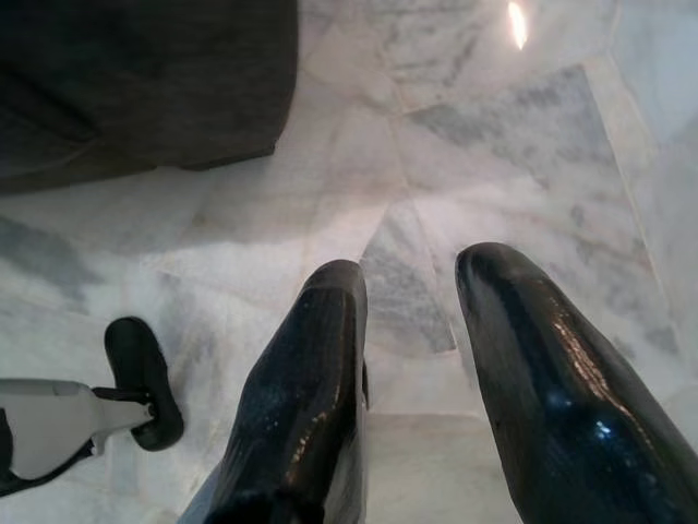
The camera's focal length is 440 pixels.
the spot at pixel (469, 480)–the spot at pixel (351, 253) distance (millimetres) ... 364
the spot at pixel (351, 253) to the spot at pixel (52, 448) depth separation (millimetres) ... 267
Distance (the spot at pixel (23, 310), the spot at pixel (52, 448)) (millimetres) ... 346
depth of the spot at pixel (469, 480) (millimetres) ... 619
